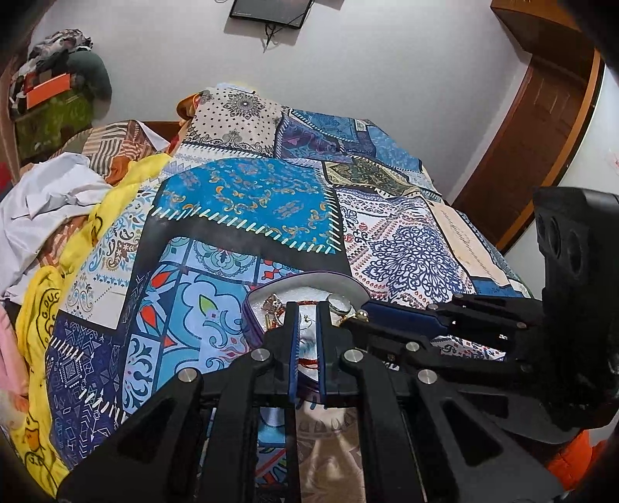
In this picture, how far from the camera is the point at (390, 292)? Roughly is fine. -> 217 mm
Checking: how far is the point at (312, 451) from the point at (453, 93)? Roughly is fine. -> 2065 mm
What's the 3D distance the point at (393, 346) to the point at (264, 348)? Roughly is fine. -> 65 mm
